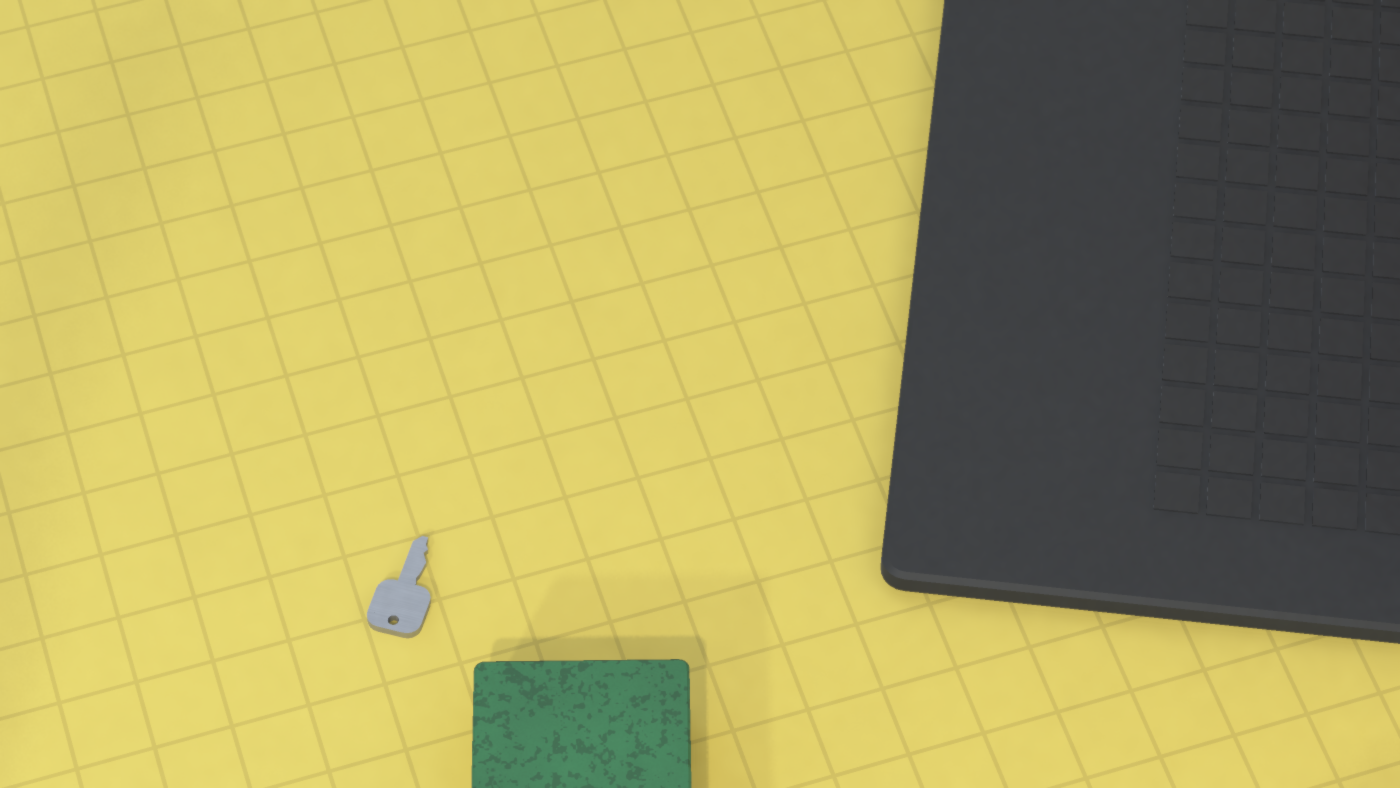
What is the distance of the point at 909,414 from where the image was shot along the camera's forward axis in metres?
1.417

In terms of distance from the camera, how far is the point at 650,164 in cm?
149.7

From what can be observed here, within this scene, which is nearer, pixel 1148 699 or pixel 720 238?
pixel 1148 699

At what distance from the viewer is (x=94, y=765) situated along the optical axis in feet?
4.421

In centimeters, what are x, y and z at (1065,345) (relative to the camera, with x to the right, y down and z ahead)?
(13.6, -1.8, 143.5)

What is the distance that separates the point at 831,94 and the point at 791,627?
0.244 metres

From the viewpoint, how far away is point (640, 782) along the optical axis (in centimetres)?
130.4

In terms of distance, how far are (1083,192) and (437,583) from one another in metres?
0.294

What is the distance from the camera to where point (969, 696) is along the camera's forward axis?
1364 mm

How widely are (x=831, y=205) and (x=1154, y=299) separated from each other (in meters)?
0.131

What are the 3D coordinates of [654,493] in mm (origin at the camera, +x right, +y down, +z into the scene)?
(-17, 36, 1412)

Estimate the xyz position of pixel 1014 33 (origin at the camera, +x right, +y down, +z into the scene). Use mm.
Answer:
(124, -142, 1519)

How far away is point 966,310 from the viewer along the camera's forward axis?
1444 millimetres

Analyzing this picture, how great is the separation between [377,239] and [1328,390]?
36.3 cm

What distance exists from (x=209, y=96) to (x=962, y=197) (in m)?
0.298

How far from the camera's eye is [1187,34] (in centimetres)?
151.8

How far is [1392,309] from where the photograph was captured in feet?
4.736

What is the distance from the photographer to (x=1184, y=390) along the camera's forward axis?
56.01 inches

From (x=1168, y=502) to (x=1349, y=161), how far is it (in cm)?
17.5
